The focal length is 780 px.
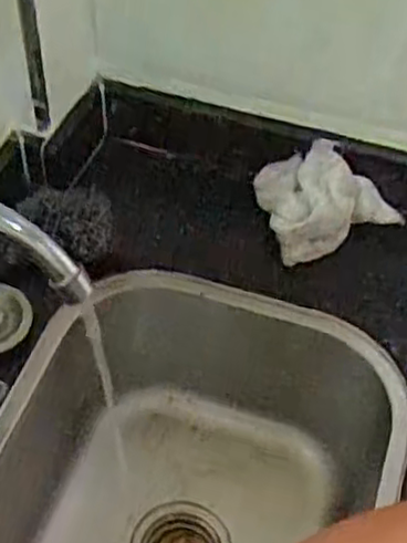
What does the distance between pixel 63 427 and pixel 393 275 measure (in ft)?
1.40

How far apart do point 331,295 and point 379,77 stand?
270 mm

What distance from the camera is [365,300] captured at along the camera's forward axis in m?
0.97

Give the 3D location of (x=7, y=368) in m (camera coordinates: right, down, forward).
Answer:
(-0.196, 0.097, 0.771)

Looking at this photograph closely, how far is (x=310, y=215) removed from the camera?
84.7 cm

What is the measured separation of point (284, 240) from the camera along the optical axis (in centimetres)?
84.7

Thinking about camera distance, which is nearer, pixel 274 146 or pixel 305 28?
pixel 305 28

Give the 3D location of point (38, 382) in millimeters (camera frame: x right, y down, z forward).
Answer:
(-170, 113, 790)

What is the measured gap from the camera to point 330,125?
0.88 metres

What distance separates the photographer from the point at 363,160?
87.9 centimetres

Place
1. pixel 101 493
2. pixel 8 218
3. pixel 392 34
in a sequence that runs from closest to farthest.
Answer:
pixel 8 218 → pixel 392 34 → pixel 101 493

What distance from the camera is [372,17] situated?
0.76 meters

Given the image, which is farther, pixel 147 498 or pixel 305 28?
pixel 147 498

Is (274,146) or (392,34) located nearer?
(392,34)

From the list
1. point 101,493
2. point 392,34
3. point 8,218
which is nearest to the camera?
point 8,218

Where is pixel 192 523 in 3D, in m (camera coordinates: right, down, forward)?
(-0.012, 0.288, 0.869)

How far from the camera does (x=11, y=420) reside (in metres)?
0.78

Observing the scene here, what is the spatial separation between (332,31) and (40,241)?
1.342 feet

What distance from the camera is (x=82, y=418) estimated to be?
0.83m

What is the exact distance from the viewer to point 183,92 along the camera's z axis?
0.91 m

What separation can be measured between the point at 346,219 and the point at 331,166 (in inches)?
2.42

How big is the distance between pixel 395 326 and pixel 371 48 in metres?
0.35

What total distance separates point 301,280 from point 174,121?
248 mm
